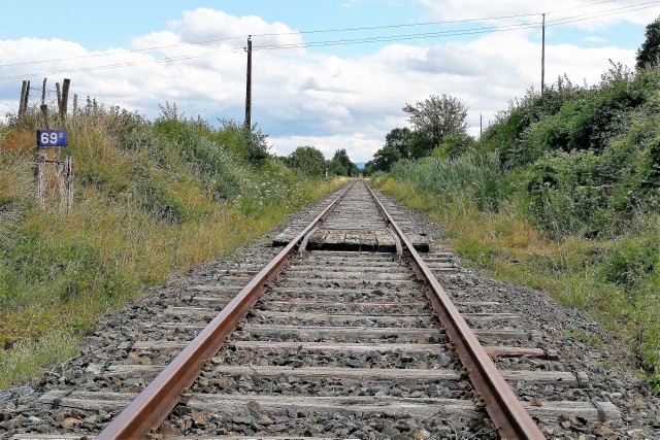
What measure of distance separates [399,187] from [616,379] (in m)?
28.2

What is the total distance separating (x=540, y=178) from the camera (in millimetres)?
12234

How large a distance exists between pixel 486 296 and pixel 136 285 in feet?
11.9

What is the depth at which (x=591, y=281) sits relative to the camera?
23.4ft

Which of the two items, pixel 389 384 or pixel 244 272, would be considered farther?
pixel 244 272

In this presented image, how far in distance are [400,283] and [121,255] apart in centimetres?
318

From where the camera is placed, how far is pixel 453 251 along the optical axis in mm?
10492

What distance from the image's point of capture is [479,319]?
574 cm

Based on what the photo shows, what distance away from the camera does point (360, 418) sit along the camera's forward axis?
3549 mm

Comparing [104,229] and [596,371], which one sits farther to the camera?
[104,229]

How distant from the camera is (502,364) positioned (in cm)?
450

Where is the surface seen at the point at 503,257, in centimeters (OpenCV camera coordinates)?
(248, 53, 966)

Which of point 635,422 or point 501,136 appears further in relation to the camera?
point 501,136

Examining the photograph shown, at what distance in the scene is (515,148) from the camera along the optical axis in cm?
1881

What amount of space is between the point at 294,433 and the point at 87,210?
6717 mm

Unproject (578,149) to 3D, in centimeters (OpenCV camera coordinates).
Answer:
(546, -154, 1491)

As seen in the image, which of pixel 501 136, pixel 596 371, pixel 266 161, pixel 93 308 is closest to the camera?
pixel 596 371

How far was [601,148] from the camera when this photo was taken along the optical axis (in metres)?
14.3

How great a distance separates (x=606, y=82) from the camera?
53.4 ft

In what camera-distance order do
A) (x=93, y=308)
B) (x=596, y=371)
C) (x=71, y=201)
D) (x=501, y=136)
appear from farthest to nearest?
(x=501, y=136)
(x=71, y=201)
(x=93, y=308)
(x=596, y=371)

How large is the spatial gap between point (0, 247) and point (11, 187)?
1508mm

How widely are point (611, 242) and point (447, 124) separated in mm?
45471

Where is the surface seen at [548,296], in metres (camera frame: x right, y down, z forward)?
(2.30, 0.81, 7.14)
